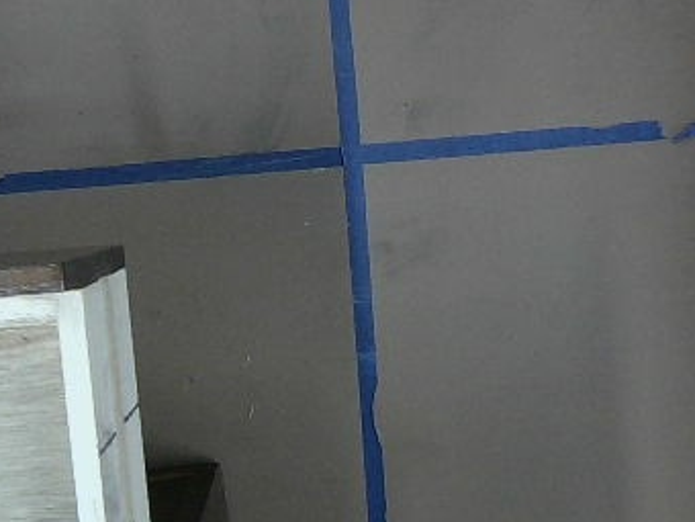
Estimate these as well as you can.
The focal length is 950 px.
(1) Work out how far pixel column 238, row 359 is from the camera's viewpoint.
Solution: 19.3 inches.
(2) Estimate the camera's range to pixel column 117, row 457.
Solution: 13.3 inches.
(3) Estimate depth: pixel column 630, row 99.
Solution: 18.5 inches.
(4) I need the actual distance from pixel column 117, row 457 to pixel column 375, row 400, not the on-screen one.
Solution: 7.2 inches.
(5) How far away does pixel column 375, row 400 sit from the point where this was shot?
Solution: 19.5 inches.
